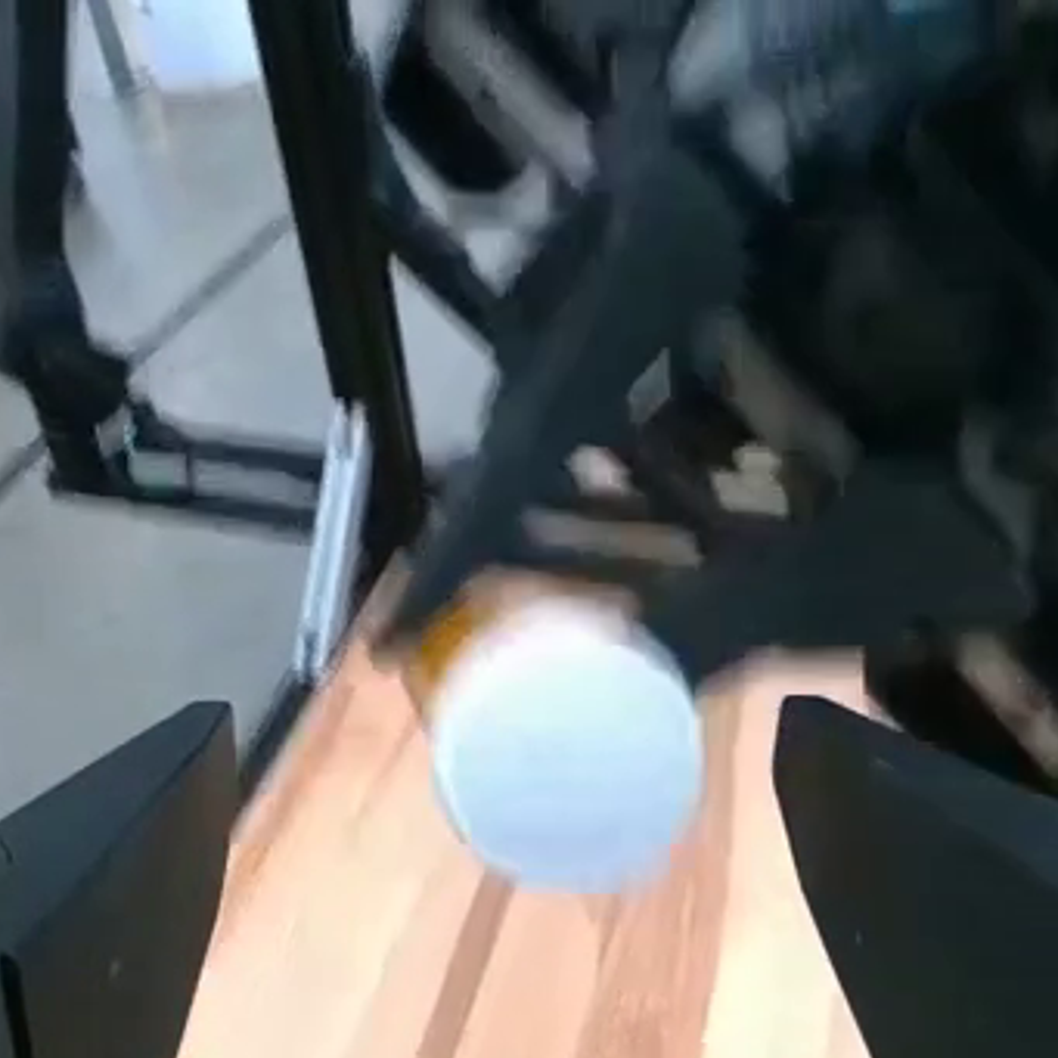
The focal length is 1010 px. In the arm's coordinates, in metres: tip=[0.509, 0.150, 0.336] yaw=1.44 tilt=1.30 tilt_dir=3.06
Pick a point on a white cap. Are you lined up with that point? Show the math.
White cap: pixel (563, 724)
Going straight down, the gripper lands at: (488, 735)
Gap right in the image ≈ 0.008 m
Gap up in the image ≈ -0.005 m
Image right, in the arm's axes = (cos(yaw), sin(yaw)) = (cos(1.44), sin(1.44)) = (0.130, 0.991)
Image up, in the arm's axes = (-sin(yaw), cos(yaw)) = (-0.991, 0.130)
Move = gap right × image right + gap up × image up = 0.008 × (0.130, 0.991) + (-0.005) × (-0.991, 0.130) = (0.006, 0.007) m
Goal = tip + move = (0.509, 0.150) + (0.006, 0.007) = (0.515, 0.157) m
Distance to move = √(0.006² + 0.007²) = 0.009 m
Lined up (within 0.02 m)? 0.009 < 0.02, so yes
